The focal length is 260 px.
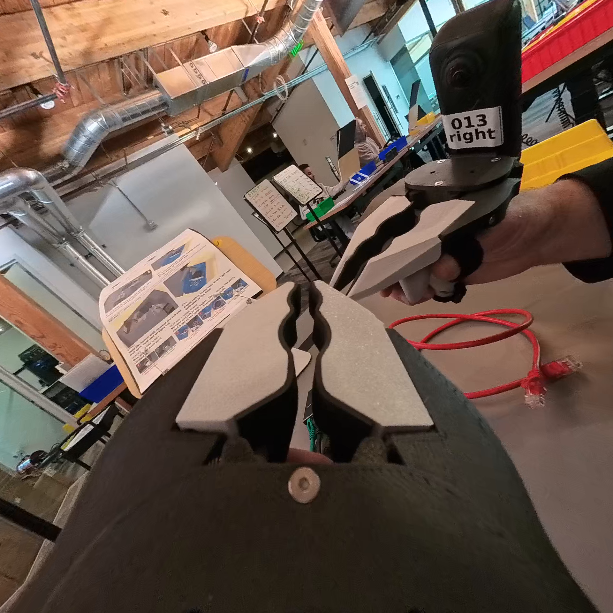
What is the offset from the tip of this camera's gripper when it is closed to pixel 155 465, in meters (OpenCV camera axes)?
(-0.033, 0.045, -0.087)

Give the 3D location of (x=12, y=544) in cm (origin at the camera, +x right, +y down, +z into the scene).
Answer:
(-249.7, 202.7, 218.7)

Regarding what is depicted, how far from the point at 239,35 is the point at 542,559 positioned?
215.10 inches

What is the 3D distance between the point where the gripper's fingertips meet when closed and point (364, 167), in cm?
331.1

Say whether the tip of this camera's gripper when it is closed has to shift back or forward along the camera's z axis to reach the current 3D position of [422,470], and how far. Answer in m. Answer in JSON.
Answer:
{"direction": "back", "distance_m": 0.088}

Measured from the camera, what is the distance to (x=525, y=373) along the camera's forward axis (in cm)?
26.1

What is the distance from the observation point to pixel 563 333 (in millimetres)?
267

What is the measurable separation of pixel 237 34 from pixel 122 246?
11.403 feet

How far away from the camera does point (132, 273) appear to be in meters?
0.660

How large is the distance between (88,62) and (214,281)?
3366 mm

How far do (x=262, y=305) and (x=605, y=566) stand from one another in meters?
0.250

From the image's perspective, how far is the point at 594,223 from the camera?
0.624 feet

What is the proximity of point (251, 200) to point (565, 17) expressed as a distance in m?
1.891

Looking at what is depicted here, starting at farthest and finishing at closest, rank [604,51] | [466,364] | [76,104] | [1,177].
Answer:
[76,104], [1,177], [604,51], [466,364]

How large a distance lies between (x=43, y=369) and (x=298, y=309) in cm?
450.2

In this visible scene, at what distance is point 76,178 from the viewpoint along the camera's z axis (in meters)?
3.452

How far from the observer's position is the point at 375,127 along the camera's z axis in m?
4.086

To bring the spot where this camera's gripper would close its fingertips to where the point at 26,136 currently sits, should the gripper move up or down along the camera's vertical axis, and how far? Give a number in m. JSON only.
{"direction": "up", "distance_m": 1.926}

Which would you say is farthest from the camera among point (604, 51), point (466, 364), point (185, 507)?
point (604, 51)

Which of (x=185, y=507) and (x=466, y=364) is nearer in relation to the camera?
(x=185, y=507)

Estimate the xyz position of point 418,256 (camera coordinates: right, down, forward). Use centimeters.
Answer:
(6.7, -3.0, 15.3)

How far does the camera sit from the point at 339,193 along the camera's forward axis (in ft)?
10.284

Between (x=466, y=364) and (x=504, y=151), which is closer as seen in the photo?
(x=504, y=151)

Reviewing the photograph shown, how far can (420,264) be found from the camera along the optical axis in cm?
15.6

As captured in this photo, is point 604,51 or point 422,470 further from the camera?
point 604,51

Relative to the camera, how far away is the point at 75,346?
2136 millimetres

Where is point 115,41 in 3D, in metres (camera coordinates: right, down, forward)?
(-1.793, -2.481, 2.413)
